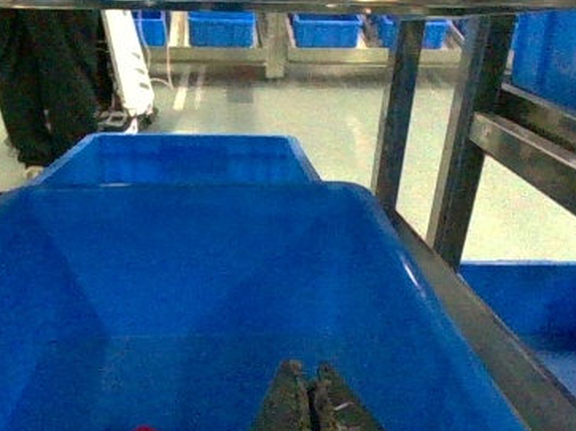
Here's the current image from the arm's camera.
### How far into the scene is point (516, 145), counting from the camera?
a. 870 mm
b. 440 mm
a. 870 mm

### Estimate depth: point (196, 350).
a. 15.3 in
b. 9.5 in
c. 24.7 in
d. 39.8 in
c. 24.7 in

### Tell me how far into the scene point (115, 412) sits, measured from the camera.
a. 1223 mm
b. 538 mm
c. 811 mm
b. 538 mm

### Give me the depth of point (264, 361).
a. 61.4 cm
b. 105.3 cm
a. 61.4 cm

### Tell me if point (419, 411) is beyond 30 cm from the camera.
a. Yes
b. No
a. Yes

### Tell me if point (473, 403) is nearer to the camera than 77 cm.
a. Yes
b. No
a. Yes

